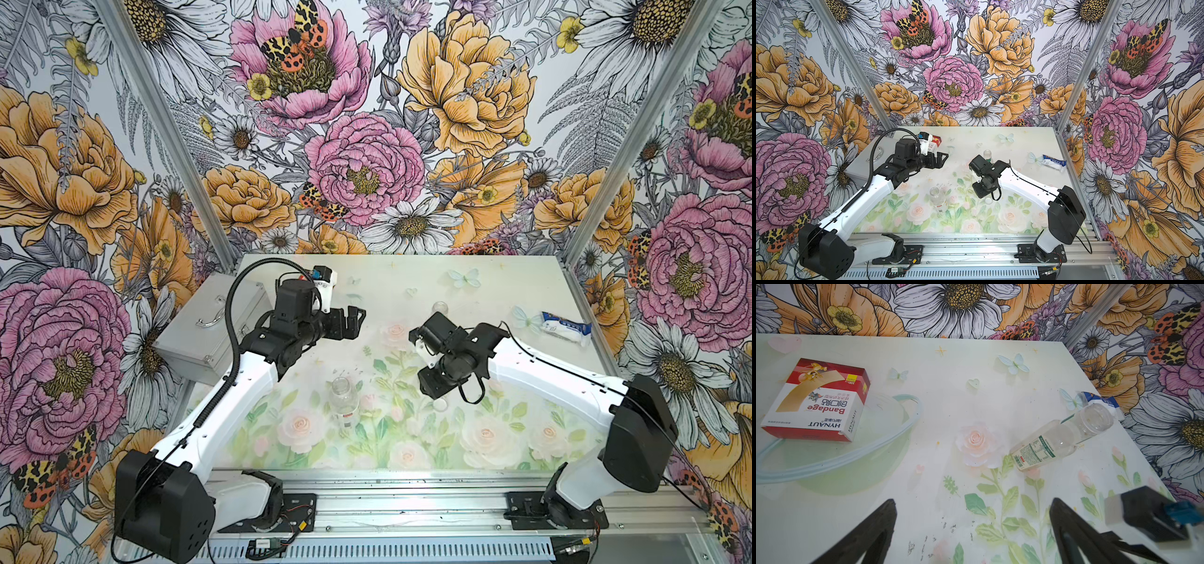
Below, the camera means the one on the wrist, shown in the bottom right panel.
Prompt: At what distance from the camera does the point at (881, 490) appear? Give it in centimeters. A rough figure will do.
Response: The depth is 27 centimeters.

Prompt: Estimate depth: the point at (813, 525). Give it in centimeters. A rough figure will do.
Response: Maybe 23 centimeters.

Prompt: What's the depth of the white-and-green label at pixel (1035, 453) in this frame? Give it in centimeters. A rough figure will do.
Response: 30 centimeters or so.

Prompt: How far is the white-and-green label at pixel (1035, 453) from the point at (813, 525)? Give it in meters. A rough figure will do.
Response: Around 0.37 meters.

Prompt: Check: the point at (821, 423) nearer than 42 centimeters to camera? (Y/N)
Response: Y

